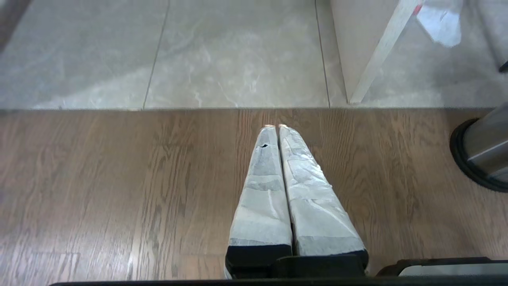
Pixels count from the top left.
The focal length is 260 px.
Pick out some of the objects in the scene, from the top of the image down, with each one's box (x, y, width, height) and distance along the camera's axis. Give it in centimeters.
white plastic bag: [416, 0, 47, 48], 100.0 cm
metal trash can: [450, 103, 58, 89], 68.9 cm

